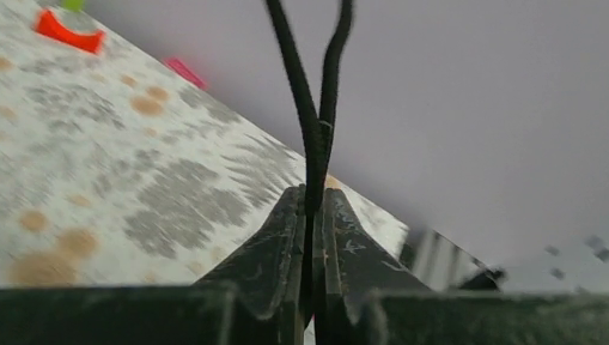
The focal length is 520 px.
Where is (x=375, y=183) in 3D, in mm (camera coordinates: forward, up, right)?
(703, -15, 97)

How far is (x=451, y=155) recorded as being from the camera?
65.1 cm

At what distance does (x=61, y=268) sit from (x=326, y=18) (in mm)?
420

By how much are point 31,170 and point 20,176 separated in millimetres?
12

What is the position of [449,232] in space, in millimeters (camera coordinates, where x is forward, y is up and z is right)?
(693, -81, 195)

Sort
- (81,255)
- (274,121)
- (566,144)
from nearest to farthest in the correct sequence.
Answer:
(81,255), (566,144), (274,121)

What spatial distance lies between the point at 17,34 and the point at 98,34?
0.303 ft

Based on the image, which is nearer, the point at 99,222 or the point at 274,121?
the point at 99,222

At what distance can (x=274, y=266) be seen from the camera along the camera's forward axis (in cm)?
8.9

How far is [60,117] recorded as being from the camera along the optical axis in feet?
1.739

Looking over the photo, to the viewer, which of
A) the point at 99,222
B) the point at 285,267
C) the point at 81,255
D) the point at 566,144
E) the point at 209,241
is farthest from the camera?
the point at 566,144

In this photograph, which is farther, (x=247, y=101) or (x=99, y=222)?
(x=247, y=101)

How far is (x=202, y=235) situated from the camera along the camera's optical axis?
19.33 inches

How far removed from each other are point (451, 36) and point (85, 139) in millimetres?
423

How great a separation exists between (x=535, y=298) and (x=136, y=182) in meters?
0.503

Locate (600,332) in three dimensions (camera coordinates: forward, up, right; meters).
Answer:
(0.032, -0.010, 0.018)

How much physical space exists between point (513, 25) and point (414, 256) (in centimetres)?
29.6

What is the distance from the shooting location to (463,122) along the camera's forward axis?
63.2 cm

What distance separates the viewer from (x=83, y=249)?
41.8 cm

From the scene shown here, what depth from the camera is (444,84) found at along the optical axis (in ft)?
2.041

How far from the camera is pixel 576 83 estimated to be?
570 mm

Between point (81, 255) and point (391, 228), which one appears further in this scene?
point (391, 228)

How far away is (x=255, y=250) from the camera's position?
9.6 centimetres
